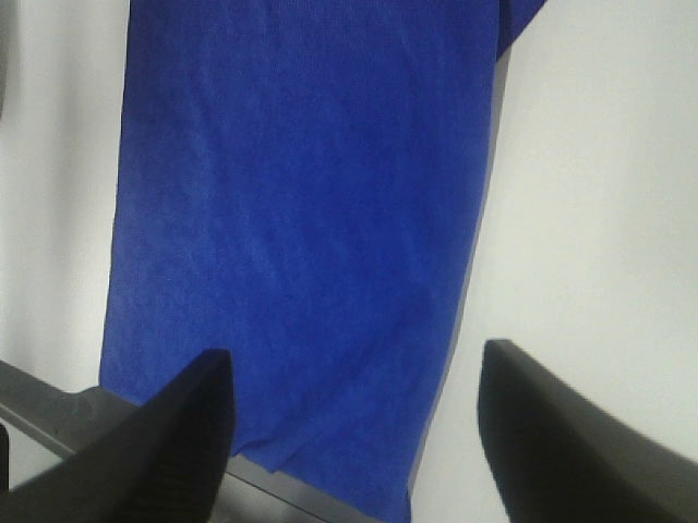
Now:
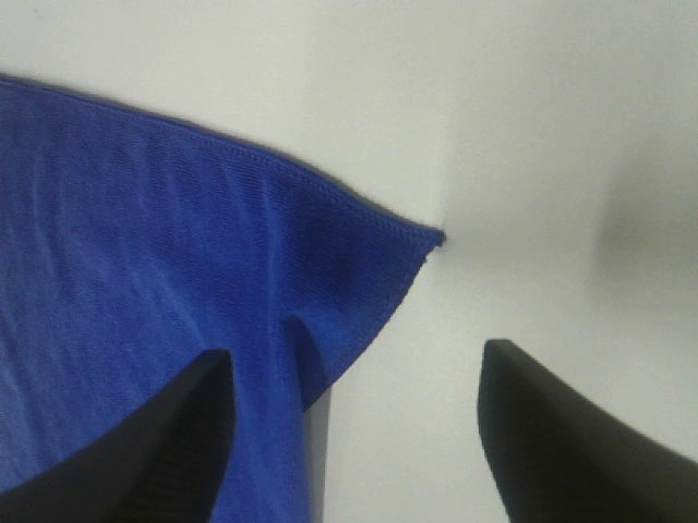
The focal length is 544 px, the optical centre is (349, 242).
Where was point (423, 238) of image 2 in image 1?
out of view
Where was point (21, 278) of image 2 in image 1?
[232, 44]
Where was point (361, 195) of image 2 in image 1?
out of view
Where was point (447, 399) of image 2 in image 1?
[605, 25]
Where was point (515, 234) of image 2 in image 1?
out of view
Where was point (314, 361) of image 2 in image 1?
[502, 26]
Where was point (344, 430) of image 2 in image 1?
[519, 79]
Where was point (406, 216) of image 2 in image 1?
out of view
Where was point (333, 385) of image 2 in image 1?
[513, 45]
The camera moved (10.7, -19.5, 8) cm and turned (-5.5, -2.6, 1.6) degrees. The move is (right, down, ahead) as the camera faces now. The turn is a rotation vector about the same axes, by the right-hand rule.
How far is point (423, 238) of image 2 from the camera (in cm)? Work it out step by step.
Match in image 1: out of view, so can't triangulate
Depth by eye ≈ 17.5 cm
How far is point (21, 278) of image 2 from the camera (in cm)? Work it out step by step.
Match in image 1: (232, 44)
Lens distortion: small
Without the rotation = (232, 44) rotated by (5.5, 2.6, -1.6) degrees = (247, -12)
Parallax in y = -12 − 278 = -290 px
Pixels from centre = -12 − 242 = -254 px
Depth = (focal length × move down − pixels from centre × move ahead) ÷ parallax = (544 × (-19.5) − (-254) × 8) ÷ (-290) = (-10608 − (-2032)) ÷ (-290) = -8576 ÷ (-290) = 29.6 cm
